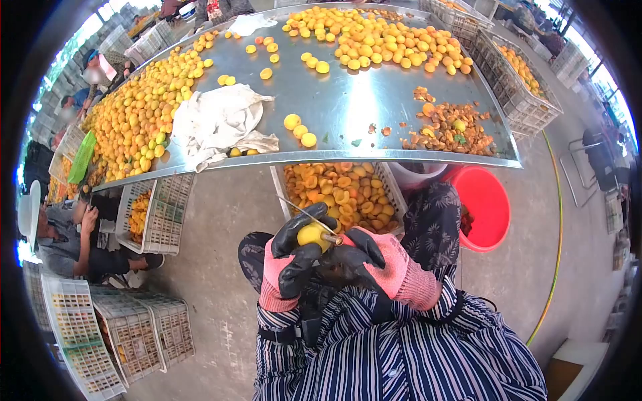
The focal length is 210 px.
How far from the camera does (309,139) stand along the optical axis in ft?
1.640

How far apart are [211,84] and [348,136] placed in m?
0.616

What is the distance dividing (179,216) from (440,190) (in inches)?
46.10

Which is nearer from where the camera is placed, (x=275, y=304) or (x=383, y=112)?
(x=275, y=304)

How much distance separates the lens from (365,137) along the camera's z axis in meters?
0.521

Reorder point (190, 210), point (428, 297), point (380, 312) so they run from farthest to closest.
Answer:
point (190, 210) → point (380, 312) → point (428, 297)

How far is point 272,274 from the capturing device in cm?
25.5

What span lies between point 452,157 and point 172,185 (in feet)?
3.866

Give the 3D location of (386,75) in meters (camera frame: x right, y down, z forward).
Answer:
(0.196, -0.459, 0.589)

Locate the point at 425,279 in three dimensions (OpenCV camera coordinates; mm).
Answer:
(123, 93, 233)

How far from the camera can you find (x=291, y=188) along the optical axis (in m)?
0.782

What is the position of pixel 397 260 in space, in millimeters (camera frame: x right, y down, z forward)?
(78, 62, 224)

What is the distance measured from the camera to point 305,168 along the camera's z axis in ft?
2.542

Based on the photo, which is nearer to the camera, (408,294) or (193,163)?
(408,294)

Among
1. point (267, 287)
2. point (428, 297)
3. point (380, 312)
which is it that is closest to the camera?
point (428, 297)

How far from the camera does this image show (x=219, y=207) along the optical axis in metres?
0.936

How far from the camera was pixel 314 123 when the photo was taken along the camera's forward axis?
1.798ft

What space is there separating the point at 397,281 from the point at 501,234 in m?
0.689

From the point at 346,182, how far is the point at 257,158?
315mm

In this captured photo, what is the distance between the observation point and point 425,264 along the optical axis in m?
0.428

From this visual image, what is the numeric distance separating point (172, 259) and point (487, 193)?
1.649 metres

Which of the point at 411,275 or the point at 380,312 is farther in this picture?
the point at 380,312

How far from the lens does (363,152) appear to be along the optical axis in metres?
0.468
